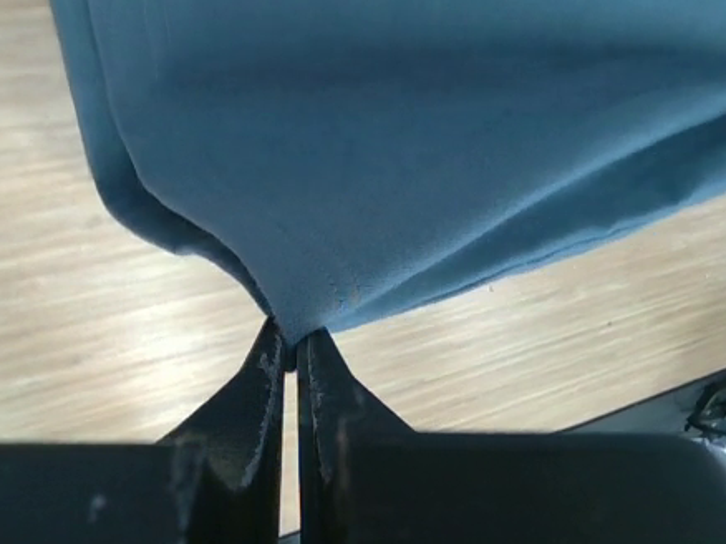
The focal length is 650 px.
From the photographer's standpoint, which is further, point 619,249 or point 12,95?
point 619,249

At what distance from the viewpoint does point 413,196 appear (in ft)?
0.73

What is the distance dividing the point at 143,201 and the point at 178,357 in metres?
0.09

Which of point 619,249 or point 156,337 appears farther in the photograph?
point 619,249

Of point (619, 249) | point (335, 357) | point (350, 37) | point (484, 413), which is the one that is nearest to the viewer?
point (335, 357)

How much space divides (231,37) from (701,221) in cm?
34.1

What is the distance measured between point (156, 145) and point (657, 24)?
222mm

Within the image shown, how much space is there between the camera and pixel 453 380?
1.362 ft

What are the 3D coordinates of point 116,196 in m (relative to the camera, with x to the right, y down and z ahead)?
(-0.085, -0.026, 0.218)

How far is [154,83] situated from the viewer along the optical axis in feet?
0.67

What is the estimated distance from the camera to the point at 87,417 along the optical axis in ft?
0.94

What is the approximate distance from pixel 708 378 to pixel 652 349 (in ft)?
0.47

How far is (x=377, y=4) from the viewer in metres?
0.22

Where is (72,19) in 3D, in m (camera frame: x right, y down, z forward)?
(-0.084, -0.073, 0.179)

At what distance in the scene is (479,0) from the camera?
0.788ft

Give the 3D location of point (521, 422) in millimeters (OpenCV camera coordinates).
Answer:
(118, 112, 503)

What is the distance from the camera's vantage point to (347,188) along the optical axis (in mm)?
214

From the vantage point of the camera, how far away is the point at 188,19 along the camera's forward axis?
0.20 metres

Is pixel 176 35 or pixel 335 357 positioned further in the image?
pixel 176 35

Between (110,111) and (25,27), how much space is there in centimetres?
3.6

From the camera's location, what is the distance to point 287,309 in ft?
0.46

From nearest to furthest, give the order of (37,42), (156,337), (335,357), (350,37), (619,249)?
(335,357) < (37,42) < (350,37) < (156,337) < (619,249)

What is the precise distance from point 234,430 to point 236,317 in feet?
0.69
